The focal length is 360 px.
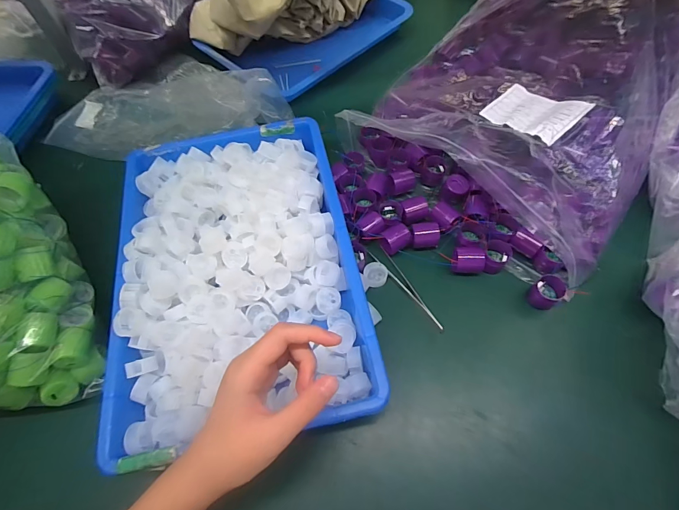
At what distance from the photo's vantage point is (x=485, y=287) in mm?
418

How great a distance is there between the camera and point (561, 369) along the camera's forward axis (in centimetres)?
37.2

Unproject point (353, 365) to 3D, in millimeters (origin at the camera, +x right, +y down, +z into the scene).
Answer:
(14, 108, 355)

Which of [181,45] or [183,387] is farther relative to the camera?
[181,45]

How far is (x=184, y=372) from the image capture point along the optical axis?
12.96 inches

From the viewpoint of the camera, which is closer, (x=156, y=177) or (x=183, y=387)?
(x=183, y=387)

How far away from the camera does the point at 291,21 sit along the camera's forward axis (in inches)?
24.91

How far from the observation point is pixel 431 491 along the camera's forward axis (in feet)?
1.063

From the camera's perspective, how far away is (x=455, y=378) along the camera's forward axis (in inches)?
14.56

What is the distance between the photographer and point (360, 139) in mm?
504

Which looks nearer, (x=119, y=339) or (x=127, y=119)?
(x=119, y=339)

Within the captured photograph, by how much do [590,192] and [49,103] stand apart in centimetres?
78.4

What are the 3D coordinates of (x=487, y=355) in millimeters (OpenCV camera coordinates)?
(156, 106, 383)

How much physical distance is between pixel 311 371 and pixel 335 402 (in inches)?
2.44

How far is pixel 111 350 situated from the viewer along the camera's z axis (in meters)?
0.335

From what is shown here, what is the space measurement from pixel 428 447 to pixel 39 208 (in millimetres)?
460

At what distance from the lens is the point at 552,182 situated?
0.369m

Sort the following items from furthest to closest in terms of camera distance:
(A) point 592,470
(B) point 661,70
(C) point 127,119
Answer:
(C) point 127,119 → (B) point 661,70 → (A) point 592,470

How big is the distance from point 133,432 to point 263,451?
15.5 centimetres

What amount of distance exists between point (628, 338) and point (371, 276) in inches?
10.76

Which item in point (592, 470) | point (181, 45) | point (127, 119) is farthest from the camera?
point (181, 45)

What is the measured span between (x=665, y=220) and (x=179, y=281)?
538 millimetres

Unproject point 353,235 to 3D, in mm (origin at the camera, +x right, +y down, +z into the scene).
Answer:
(17, -23, 432)
